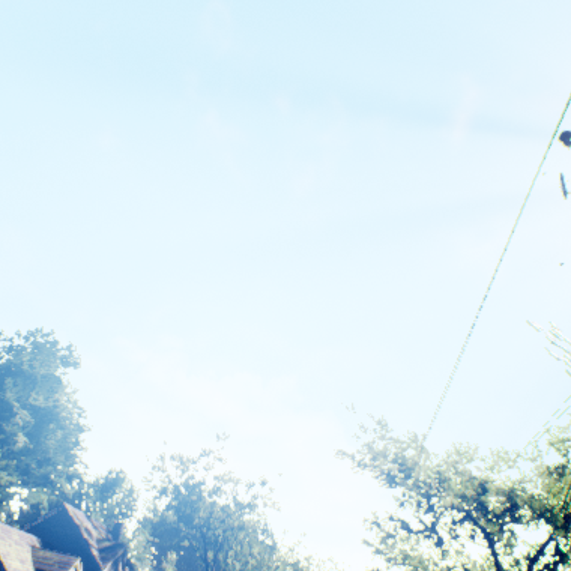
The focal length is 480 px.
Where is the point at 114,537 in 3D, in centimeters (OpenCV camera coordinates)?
(-1851, 2740, 4699)

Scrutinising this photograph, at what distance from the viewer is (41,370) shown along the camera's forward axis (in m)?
63.7

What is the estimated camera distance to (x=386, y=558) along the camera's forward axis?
53.4 m

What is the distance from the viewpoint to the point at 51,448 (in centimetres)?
6449

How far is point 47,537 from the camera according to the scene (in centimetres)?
3798

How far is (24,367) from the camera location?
61861 millimetres

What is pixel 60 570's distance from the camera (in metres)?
30.9

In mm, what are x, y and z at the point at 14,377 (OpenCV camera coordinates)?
(-36218, 12549, 58734)

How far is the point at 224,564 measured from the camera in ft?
184

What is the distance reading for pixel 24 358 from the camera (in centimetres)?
6109

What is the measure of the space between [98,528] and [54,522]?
603 cm

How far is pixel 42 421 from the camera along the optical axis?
66824mm

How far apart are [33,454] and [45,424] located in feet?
18.5

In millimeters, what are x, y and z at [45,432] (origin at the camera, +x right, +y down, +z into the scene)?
(-35181, 21690, 64172)
